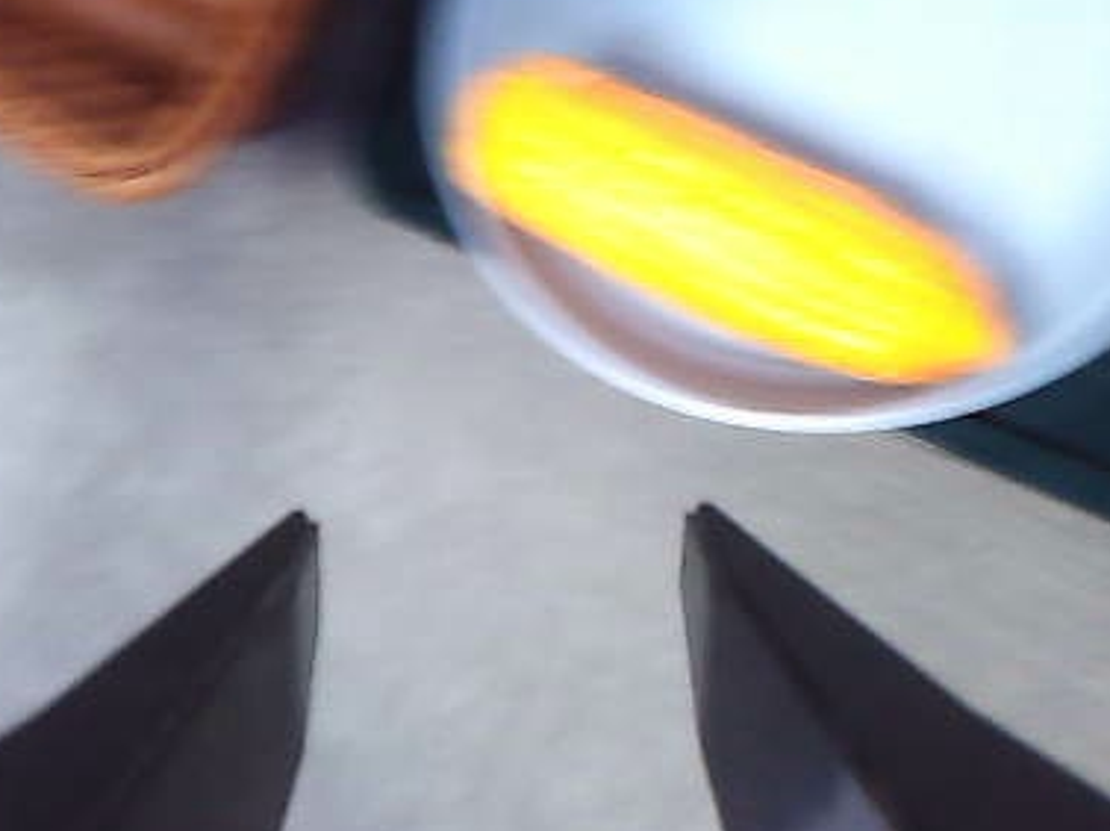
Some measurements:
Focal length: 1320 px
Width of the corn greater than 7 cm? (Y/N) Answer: N
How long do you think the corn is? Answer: 14.2 cm
